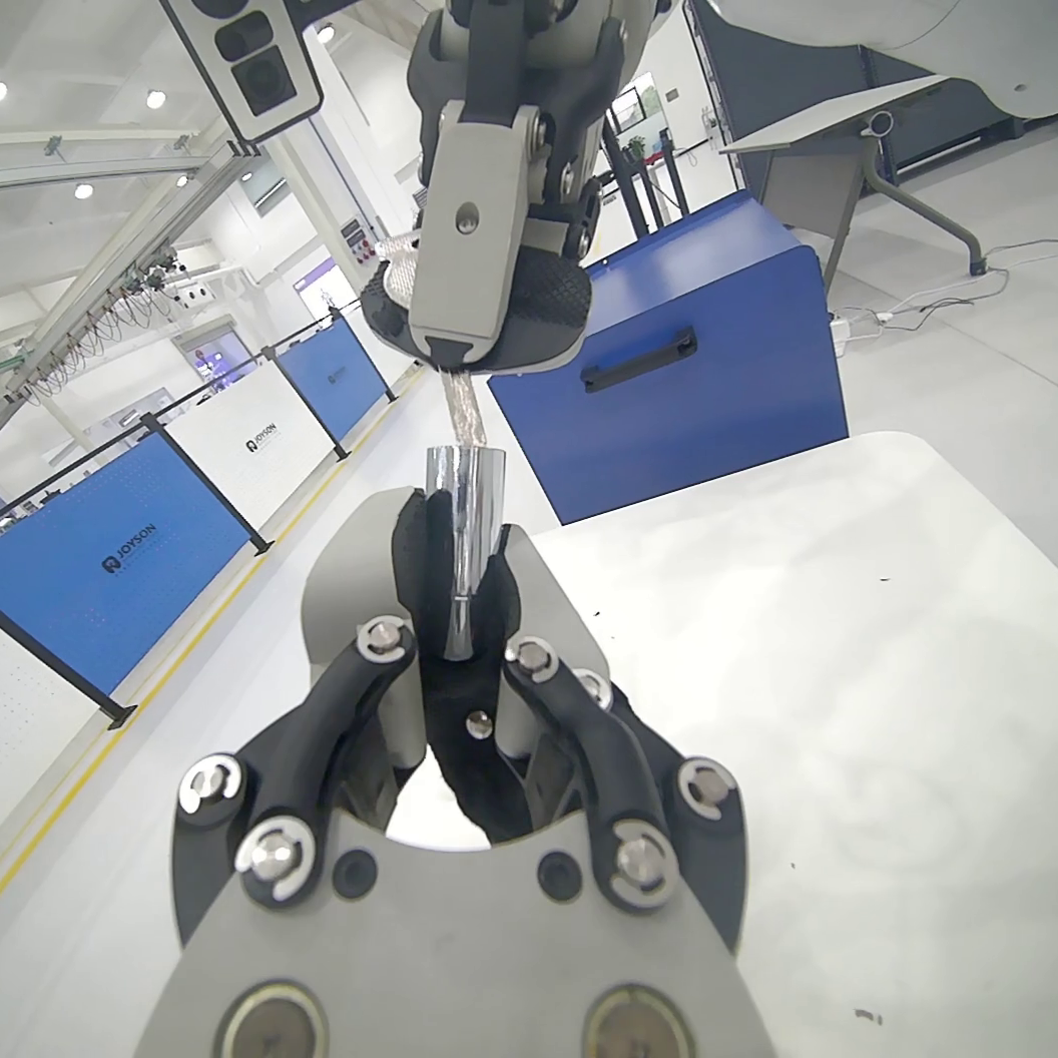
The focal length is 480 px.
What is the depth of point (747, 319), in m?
0.537
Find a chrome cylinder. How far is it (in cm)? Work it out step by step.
Location: (471, 475)
Edges: (465, 447), (465, 659)
Span in the image = 659 − 447 = 212 px
Actual span ≈ 5.1 cm
Distance = focal length × actual span / span in the image = 480 × 5.1 / 212 = 11.5 cm
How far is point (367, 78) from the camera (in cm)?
470.1
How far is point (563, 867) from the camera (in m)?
0.060
